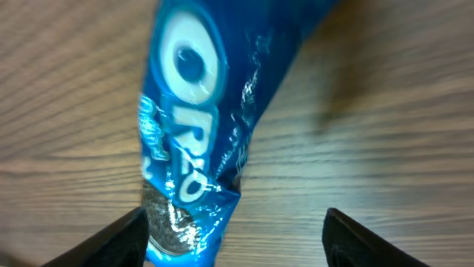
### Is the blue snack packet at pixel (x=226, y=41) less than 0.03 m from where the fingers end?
No.

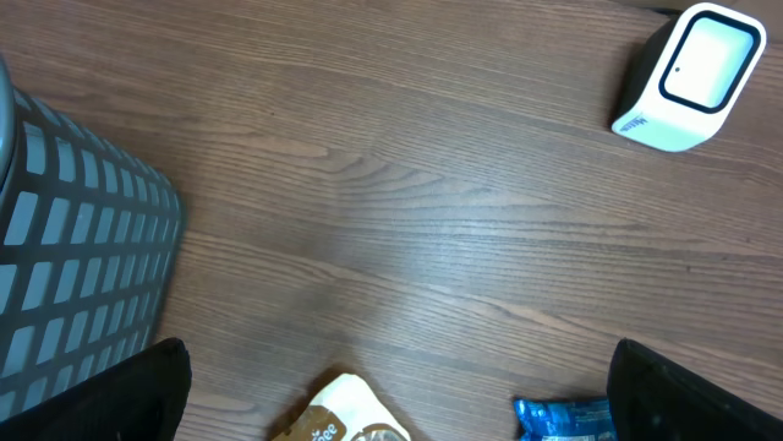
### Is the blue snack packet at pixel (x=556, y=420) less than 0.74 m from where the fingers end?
Yes.

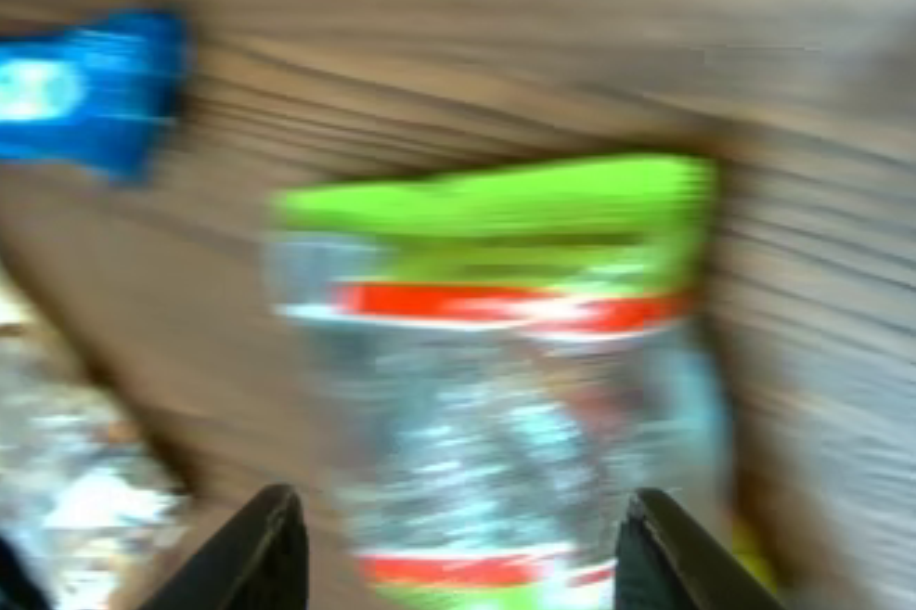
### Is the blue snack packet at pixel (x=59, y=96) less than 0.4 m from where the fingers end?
Yes.

